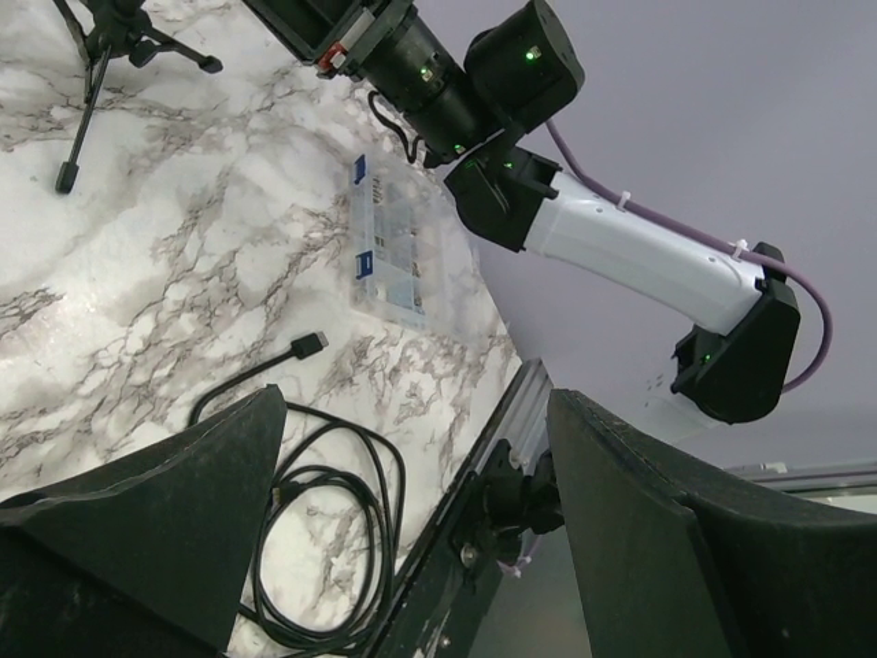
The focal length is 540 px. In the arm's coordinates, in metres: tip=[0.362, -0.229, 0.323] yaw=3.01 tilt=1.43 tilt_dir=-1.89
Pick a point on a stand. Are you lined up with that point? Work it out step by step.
Stand: at (124, 33)
Going straight down, the gripper lands at: (23, 508)
Offset right in the image ≈ -0.055 m (as if seen from straight overhead; perspective puts the point's pixel right of the landing spot)
Offset up in the image ≈ 0.306 m
Image right, in the arm's axes = (cos(yaw), sin(yaw)) = (cos(3.01), sin(3.01)) = (-0.991, 0.131)
Image up, in the arm's axes = (-sin(yaw), cos(yaw)) = (-0.131, -0.991)
Move = offset right × image right + offset up × image up = -0.055 × (-0.991, 0.131) + 0.306 × (-0.131, -0.991) = (0.014, -0.310) m
Goal = tip + move = (0.362, -0.229) + (0.014, -0.310) = (0.376, -0.539) m
Distance to move = √(0.014² + (-0.310)²) = 0.310 m
Lined up (within 0.02 m)? 0.310 ≥ 0.02, so no
